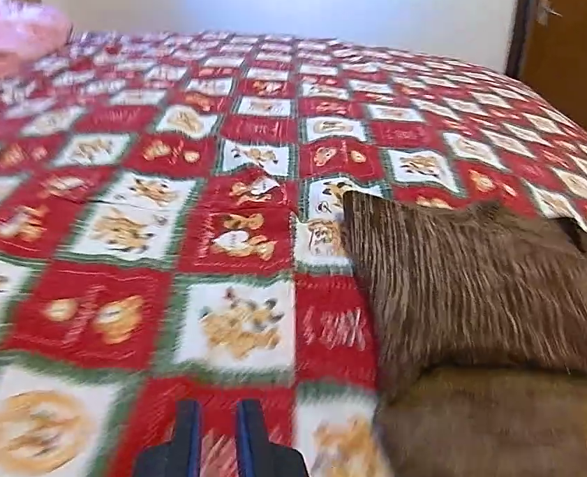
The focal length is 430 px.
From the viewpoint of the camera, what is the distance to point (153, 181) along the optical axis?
0.41m

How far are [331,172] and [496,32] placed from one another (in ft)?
7.50

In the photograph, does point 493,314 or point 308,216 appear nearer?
point 493,314

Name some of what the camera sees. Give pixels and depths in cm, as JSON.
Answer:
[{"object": "sweater", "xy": [523, 379], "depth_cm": 23.5}]

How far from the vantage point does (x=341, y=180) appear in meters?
0.43

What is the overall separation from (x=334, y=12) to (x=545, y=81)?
4.255ft

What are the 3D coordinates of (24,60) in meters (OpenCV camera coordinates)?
(-0.702, -0.527, 0.950)

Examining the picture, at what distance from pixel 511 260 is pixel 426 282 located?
0.09 meters

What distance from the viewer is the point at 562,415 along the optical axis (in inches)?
8.35

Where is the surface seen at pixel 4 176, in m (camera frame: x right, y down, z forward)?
(-0.332, -0.086, 0.422)

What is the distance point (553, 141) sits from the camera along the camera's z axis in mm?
665

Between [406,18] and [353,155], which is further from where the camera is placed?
[406,18]

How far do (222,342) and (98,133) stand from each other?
1.322 feet

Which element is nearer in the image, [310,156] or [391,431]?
[391,431]

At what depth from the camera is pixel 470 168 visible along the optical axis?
19.35 inches

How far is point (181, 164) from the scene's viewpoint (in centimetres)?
44.0

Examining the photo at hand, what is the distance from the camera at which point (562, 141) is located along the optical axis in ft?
2.22

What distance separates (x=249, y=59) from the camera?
35.52 inches
